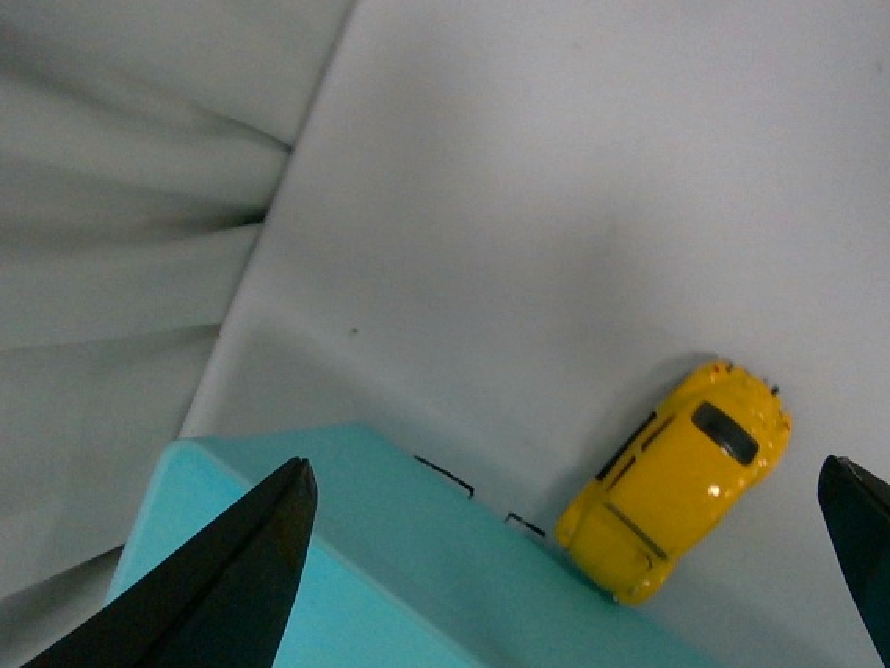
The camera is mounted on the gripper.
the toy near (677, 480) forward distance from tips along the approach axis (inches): 3.6
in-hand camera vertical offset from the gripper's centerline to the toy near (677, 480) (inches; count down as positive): +3.5
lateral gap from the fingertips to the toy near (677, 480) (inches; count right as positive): +2.2
